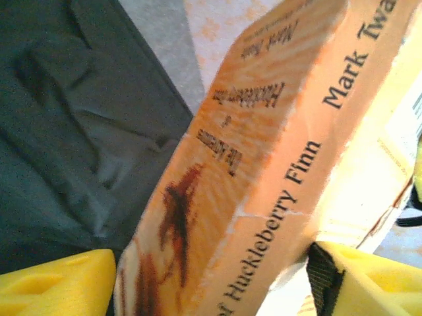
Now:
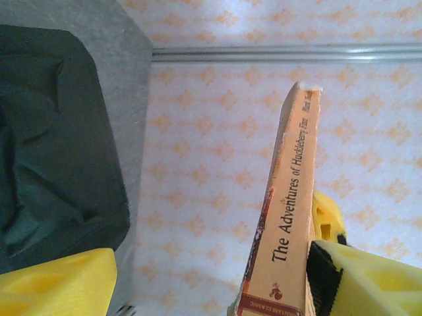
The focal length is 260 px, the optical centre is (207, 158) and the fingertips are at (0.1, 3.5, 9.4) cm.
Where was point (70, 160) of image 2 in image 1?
[122, 93]
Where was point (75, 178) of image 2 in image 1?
[136, 110]
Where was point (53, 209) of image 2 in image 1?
[127, 145]
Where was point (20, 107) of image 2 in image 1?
[50, 53]
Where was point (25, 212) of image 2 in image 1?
[104, 152]
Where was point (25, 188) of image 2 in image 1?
[93, 130]
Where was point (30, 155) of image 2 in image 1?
[82, 98]
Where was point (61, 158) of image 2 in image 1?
[113, 93]
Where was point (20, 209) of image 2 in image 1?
[99, 151]
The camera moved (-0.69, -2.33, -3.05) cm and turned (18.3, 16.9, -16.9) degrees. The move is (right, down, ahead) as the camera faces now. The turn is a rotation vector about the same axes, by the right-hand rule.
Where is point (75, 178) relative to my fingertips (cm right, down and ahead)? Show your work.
Same point in image 1: (136, 110)
Lens distortion: small
Without the rotation = (136, 110) rotated by (-18.3, -16.9, 16.9) degrees = (54, 160)
Disparity in x = 54 − 75 = -21 px
Pixels from centre = 54 − 207 = -153 px
Depth = (focal length × move right − pixels from centre × move ahead) / disparity = (260 × (-0.69) − (-153) × (-3.05)) / (-21) = (-179.4 − 466.65) / (-21) = -646.05 / (-21) = 30.8 cm
Right of the camera ≈ -15.8 cm
Down from the camera ≈ 2.4 cm
From the fingertips = (right, down, depth) − fingertips = (-15.8, 2.4, 30.8) − (0.1, 3.5, 9.4) = (-15.9, -1.1, 21.4) cm
Between the fingers? no
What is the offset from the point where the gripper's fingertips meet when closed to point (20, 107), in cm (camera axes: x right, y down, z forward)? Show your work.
Same point in image 1: (50, 53)
Lens distortion: small
Without the rotation = (50, 53) rotated by (-18.3, -16.9, 16.9) degrees = (-18, 71)
Disparity in x = -18 − 20 = -38 px
Pixels from centre = -18 − 207 = -225 px
Depth = (focal length × move right − pixels from centre × move ahead) / disparity = (260 × (-0.69) − (-225) × (-3.05)) / (-38) = (-179.4 − 686.25) / (-38) = -865.65 / (-38) = 22.8 cm
Right of the camera ≈ -16.7 cm
Down from the camera ≈ -4.5 cm
From the fingertips = (right, down, depth) − fingertips = (-16.7, -4.5, 22.8) − (0.1, 3.5, 9.4) = (-16.8, -8.0, 13.4) cm
Between the fingers? no
